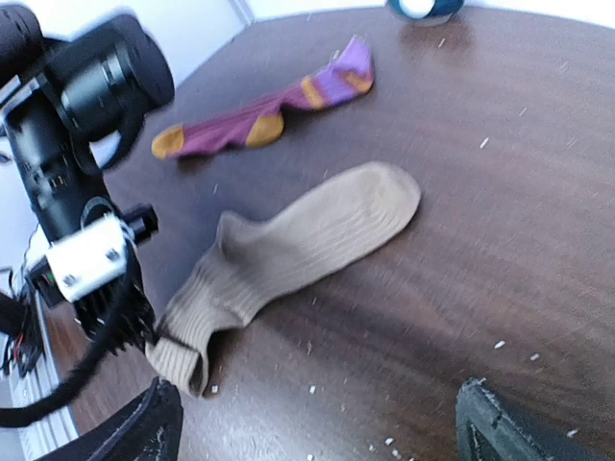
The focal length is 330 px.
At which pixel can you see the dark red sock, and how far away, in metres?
(260, 120), 0.337 metres

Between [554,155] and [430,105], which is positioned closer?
[554,155]

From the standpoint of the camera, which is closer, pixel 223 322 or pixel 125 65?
pixel 125 65

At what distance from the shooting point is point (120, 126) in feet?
0.540

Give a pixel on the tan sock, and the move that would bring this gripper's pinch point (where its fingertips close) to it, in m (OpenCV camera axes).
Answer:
(297,241), offset (-0.012, -0.045, 0.143)

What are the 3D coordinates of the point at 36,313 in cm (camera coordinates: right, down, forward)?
(-42.1, 13.0, 36.0)

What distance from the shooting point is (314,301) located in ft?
0.685

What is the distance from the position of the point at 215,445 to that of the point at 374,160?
0.791 ft

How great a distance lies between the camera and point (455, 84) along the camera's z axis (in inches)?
10.67

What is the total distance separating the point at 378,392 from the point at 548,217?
0.496 ft

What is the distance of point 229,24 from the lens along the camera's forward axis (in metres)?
0.667

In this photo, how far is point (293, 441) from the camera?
0.162 meters

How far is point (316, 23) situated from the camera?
0.487m

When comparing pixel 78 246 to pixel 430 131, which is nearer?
pixel 78 246

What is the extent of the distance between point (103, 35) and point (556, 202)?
0.293m

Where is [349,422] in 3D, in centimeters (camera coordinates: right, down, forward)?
(2.0, 10.7, 15.8)

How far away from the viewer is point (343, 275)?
0.212 meters

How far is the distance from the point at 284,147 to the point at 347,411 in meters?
0.240

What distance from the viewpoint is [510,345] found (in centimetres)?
14.5
